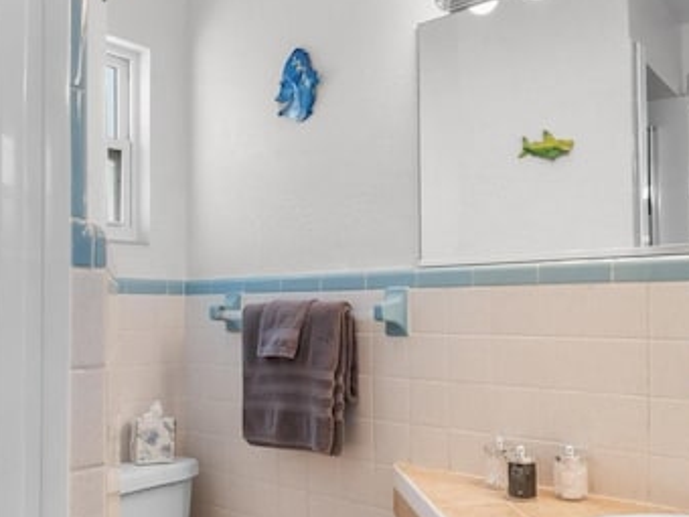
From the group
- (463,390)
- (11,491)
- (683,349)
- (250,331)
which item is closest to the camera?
(11,491)

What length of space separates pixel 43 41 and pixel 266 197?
158cm

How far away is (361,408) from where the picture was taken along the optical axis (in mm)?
1916

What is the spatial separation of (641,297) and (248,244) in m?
1.23

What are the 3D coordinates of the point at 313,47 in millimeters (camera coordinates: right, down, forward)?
(-92, -598, 2169)

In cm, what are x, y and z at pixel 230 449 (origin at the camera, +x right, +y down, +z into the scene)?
(-36, 60, 223)

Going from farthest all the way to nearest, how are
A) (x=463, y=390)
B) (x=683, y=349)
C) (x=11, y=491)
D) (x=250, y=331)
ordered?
(x=250, y=331) → (x=463, y=390) → (x=683, y=349) → (x=11, y=491)

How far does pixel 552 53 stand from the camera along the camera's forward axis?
1668 mm

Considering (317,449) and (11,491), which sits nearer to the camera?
(11,491)

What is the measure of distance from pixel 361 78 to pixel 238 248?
0.66 meters

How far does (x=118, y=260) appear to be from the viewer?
2344 millimetres

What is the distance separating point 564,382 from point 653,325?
0.72 ft

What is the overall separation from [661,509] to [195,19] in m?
2.07

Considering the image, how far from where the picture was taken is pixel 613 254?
1517mm

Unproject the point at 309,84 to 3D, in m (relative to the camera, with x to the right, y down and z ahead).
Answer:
(-0.10, -0.49, 2.14)

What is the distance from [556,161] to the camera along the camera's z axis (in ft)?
5.37

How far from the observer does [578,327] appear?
1553 millimetres

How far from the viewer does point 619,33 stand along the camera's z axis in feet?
5.15

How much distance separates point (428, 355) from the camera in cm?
180

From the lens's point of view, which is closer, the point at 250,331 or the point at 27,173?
the point at 27,173

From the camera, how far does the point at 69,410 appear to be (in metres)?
0.67

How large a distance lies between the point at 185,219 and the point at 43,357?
190cm

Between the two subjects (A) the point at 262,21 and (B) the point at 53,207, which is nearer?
(B) the point at 53,207
